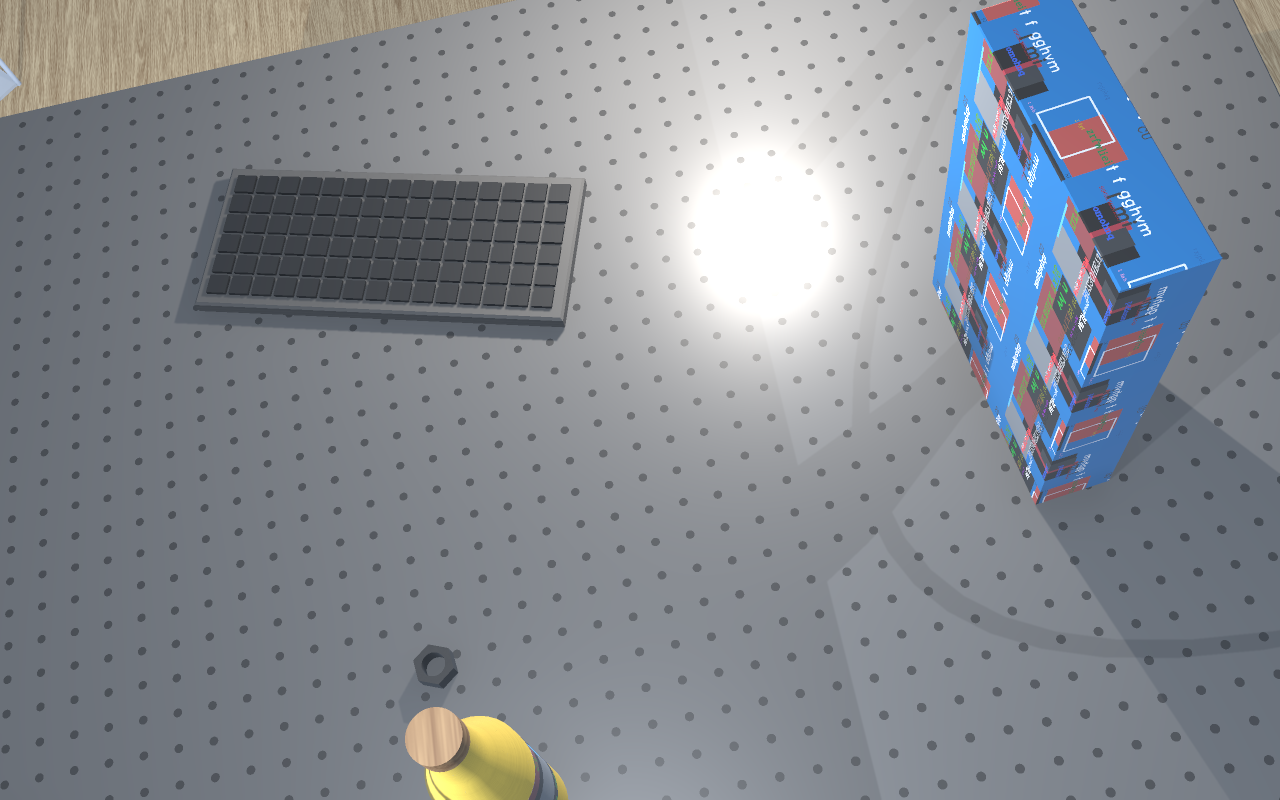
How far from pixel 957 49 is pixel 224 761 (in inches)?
30.93

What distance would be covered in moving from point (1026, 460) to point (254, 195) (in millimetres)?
648

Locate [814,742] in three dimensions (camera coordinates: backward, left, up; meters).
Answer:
(-0.896, -0.115, -0.225)

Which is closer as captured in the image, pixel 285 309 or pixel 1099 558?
pixel 1099 558

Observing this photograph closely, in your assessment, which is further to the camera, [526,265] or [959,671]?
[526,265]

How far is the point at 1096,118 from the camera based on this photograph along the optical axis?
28.20 inches

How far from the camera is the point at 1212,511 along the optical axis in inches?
36.55

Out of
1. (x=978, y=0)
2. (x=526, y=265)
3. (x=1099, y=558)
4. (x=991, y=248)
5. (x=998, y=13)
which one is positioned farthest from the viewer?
(x=978, y=0)

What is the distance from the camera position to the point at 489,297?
1.051 m

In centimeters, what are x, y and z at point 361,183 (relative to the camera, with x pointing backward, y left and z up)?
(-111.1, 22.7, 17.7)

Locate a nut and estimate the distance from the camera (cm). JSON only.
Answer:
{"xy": [425, 660], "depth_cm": 94.4}

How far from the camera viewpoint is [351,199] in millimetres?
1106

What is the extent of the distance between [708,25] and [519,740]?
64.9 centimetres

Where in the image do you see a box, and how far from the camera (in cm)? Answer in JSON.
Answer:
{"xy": [1062, 245], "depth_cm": 73.1}

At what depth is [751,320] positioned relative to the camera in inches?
40.69

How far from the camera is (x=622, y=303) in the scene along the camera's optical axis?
1.053 metres

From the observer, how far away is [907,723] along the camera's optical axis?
35.20 inches

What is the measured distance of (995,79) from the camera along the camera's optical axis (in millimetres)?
751

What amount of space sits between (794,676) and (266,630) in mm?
377
